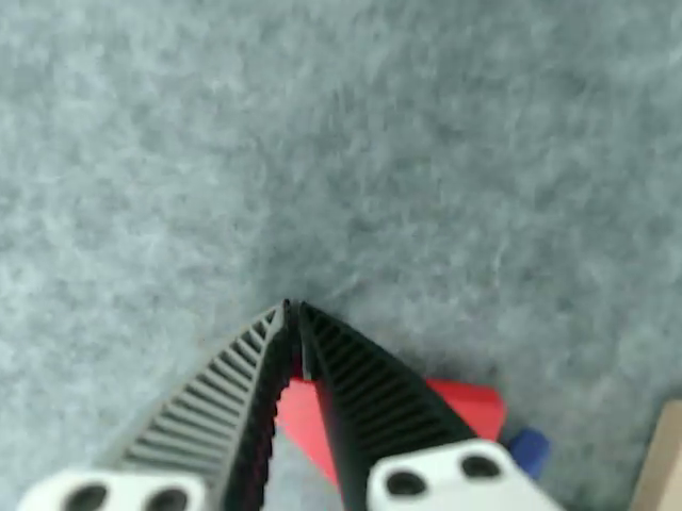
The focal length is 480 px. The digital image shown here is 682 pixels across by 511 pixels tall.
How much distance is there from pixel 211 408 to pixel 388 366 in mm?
36

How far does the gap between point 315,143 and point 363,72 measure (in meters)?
0.02

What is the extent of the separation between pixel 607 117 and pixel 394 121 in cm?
4.7

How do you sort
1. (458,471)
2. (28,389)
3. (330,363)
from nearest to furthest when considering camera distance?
1. (458,471)
2. (330,363)
3. (28,389)

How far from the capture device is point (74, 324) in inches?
4.64

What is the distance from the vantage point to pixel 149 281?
4.53 inches

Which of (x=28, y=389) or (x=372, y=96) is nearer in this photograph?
(x=372, y=96)

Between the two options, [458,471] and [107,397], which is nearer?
[458,471]

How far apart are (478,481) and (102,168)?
96mm

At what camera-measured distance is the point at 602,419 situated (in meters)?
0.13

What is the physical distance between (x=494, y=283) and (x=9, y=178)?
0.11 meters

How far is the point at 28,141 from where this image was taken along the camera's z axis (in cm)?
10.3

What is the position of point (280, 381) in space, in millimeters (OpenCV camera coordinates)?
(-14, 29, 111)

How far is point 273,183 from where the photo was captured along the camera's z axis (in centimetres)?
10.8

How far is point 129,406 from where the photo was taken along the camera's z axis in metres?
0.13

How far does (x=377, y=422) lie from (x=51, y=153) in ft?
0.29

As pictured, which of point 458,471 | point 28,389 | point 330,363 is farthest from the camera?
point 28,389

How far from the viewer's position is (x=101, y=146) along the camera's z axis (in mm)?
104

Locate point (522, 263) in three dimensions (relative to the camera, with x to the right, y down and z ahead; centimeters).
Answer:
(4.4, 0.1, 11.7)

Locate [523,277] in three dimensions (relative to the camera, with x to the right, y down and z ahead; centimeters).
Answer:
(4.5, 0.5, 11.8)

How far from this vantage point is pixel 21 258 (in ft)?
0.37

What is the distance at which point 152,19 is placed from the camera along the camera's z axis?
9.7 cm
